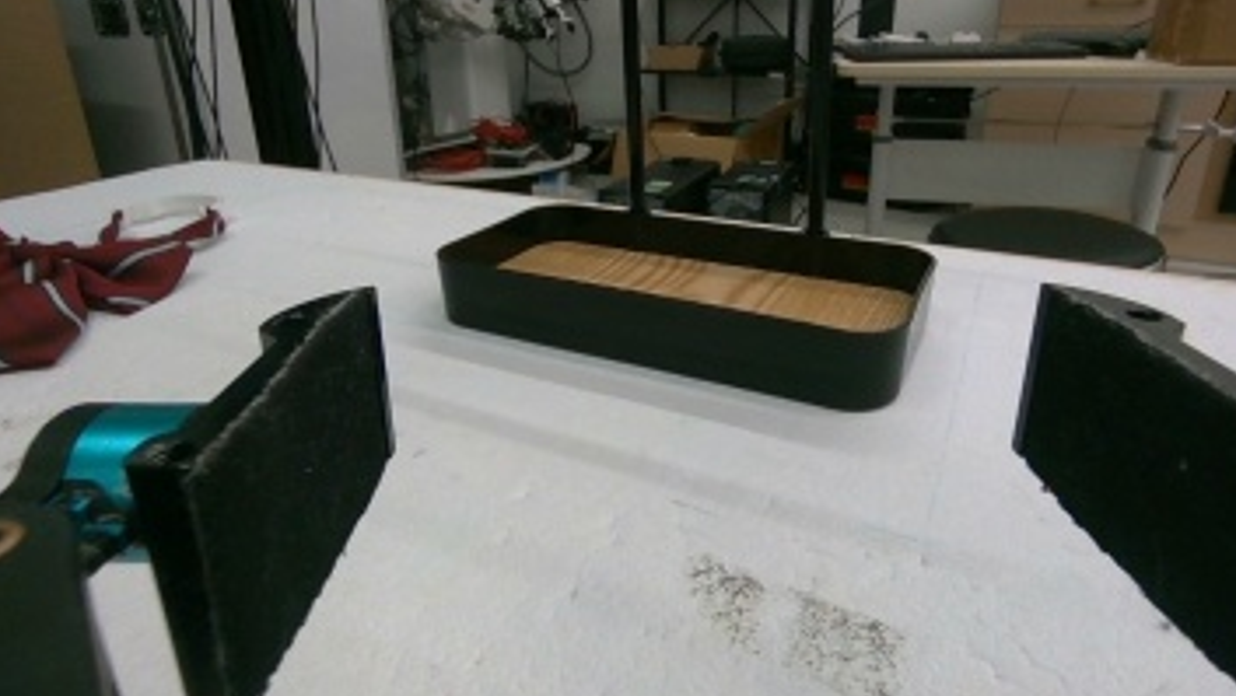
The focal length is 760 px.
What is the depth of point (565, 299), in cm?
29.7
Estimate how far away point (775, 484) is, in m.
0.220
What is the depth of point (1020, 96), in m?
2.040
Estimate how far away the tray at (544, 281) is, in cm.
29.8
